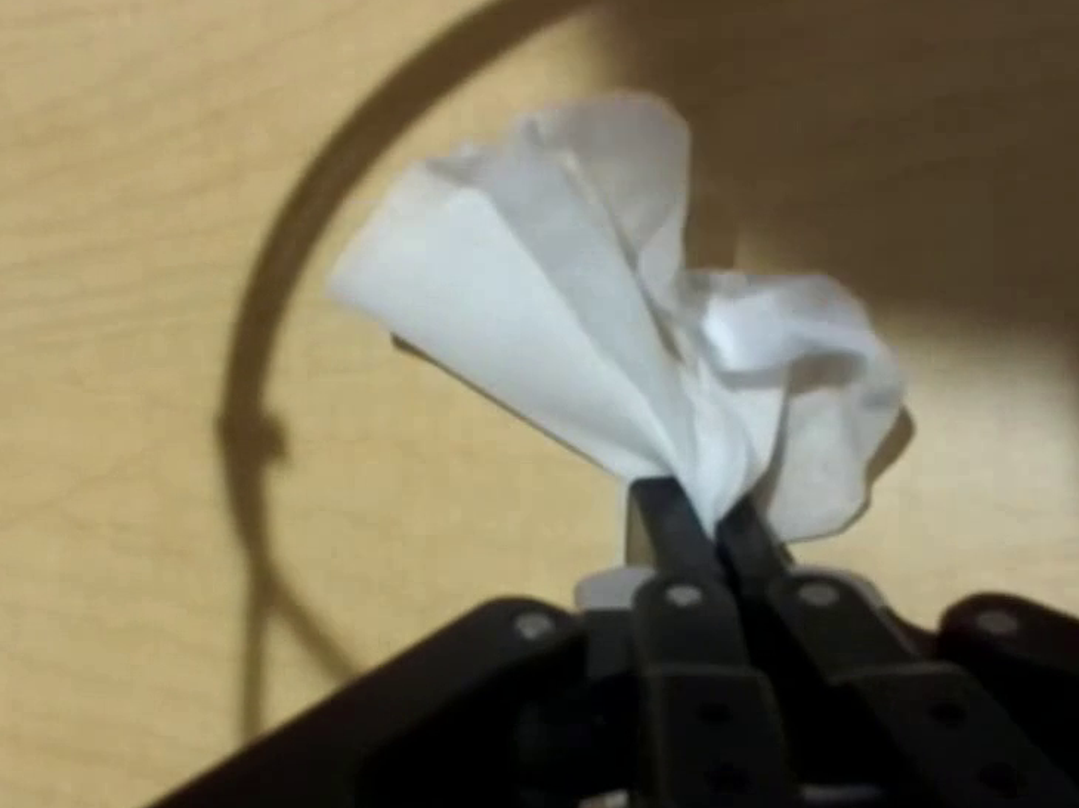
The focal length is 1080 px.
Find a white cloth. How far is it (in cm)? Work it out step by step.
Pixel: (710, 375)
Opposite edges: (436, 159), (879, 444)
Size in pixels = √((879 − 436)² + (444 − 159)²) = 527 px
Physical size ≈ 7.9 cm
Depth = focal length × physical size / size in pixels = 1080 × 7.9 / 527 = 16.2 cm
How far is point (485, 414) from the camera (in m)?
0.20
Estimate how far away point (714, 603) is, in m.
0.13
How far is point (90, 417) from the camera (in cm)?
23.9
